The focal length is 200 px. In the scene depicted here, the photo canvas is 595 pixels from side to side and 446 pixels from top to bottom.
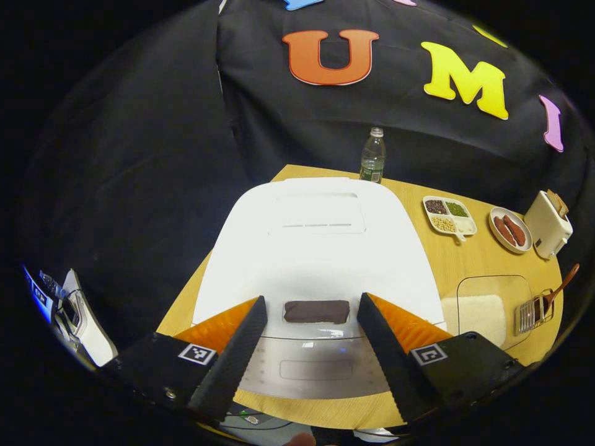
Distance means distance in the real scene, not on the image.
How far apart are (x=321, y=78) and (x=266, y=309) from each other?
2.291ft

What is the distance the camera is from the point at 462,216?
39.2 centimetres

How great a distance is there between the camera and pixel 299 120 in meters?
0.592

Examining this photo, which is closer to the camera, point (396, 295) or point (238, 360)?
point (238, 360)

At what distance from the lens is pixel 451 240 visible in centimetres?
35.9

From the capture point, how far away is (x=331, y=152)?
2.097 ft

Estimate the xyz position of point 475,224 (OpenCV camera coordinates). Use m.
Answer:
(0.487, 0.003, 0.379)

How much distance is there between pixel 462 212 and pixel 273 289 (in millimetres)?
535

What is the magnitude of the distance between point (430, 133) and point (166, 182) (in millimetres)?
882

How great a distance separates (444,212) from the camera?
0.416 m

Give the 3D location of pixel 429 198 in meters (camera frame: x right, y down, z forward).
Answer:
(0.370, -0.081, 0.466)

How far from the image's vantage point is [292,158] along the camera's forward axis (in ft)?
2.315

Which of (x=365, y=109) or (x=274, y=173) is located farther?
(x=274, y=173)

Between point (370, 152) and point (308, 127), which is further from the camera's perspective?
point (308, 127)

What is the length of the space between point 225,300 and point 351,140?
2.055 feet

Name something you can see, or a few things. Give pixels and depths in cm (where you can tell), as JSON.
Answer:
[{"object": "water bottle", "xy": [372, 155]}, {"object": "wire chopstick holder", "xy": [535, 313]}, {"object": "wooden tabletop", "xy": [464, 257], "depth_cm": 31.6}, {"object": "white toaster", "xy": [548, 224]}, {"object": "wooden spoon", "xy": [557, 290]}, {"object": "white rice cooker", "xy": [318, 248], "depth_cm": 19.9}]

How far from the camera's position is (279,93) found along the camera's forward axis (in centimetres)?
54.1

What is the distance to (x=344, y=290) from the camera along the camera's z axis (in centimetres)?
16.2
